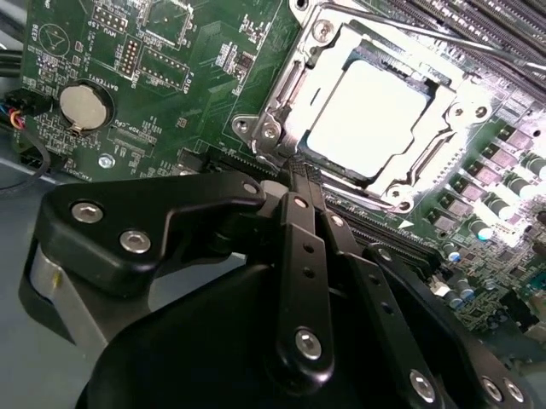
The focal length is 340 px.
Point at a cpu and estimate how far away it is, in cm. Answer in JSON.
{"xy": [363, 119], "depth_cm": 14.7}
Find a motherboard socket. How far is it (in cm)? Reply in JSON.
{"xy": [282, 102], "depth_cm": 14.6}
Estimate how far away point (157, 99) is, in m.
0.151
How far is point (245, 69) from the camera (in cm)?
14.4
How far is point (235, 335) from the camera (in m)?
0.067
